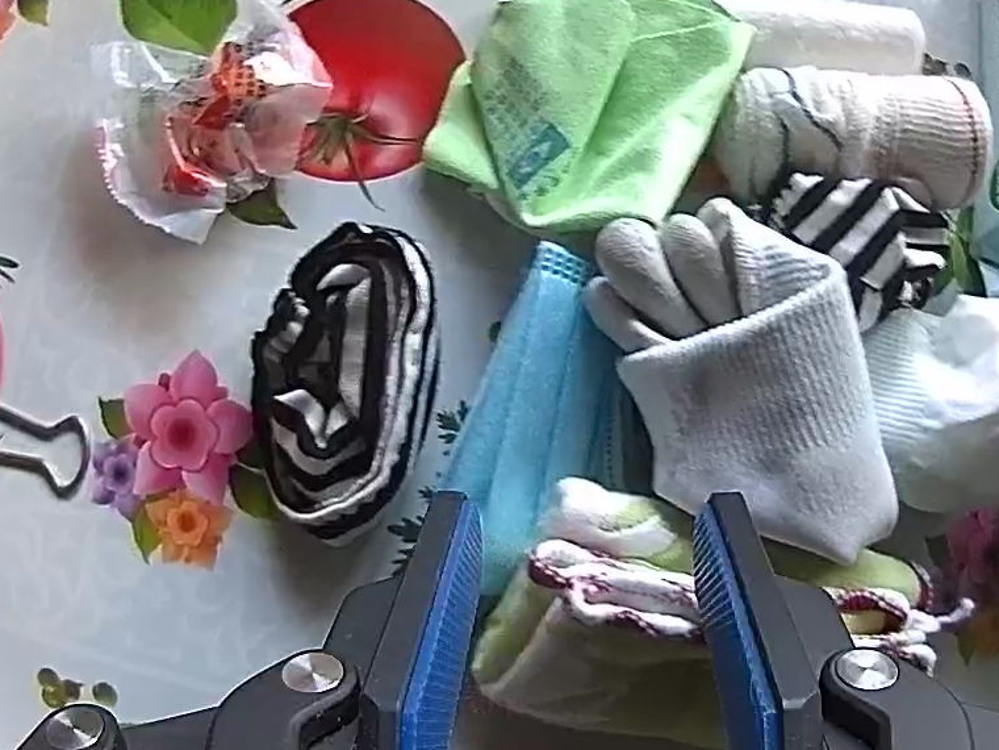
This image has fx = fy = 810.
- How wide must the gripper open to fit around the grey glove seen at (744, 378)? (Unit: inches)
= 2.0
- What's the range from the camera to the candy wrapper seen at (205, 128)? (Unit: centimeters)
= 19.9
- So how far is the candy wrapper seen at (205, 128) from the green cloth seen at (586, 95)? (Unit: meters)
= 0.104
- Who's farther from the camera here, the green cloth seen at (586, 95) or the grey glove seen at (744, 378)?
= green cloth
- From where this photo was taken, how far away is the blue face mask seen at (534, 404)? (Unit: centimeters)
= 18.7
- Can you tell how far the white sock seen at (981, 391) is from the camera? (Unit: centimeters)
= 19.1
